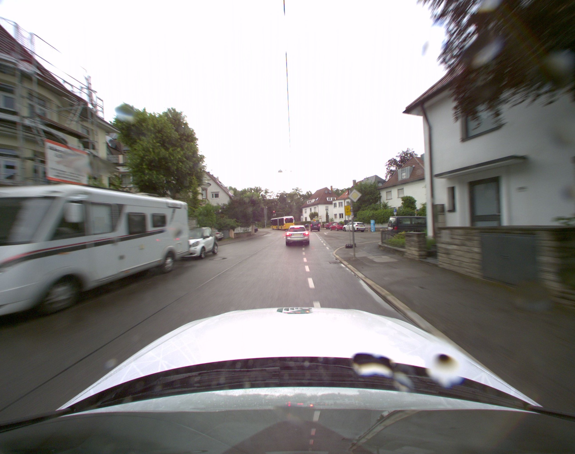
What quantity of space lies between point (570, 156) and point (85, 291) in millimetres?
12201

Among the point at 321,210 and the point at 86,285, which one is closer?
the point at 86,285

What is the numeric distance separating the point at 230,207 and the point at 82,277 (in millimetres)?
28272

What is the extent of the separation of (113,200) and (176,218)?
2.88m

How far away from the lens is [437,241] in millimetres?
6688

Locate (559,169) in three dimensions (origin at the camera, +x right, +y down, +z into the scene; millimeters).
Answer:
(7364, -1513, 5910)

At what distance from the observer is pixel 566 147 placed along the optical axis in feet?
19.0

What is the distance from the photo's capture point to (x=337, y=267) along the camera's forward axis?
8121 mm

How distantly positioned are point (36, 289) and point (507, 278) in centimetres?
884

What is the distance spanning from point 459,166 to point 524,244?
5386 millimetres

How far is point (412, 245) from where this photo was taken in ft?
27.1

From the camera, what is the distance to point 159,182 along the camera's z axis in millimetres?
20993

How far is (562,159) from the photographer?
230 inches

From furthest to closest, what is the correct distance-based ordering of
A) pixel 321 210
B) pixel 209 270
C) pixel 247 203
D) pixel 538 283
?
pixel 321 210, pixel 247 203, pixel 209 270, pixel 538 283

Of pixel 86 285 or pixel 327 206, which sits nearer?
pixel 86 285

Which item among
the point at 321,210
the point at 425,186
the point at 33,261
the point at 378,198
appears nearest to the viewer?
the point at 33,261

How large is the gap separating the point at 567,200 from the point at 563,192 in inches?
10.0

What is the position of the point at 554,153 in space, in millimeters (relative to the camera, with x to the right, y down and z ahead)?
(7323, -1978, 5985)

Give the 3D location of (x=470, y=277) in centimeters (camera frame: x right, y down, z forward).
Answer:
(447, 127, 537)

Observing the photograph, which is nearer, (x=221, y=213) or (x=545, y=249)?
(x=545, y=249)

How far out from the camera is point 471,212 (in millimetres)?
8164

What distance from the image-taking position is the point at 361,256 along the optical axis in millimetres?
9836

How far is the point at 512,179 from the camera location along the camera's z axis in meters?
6.86
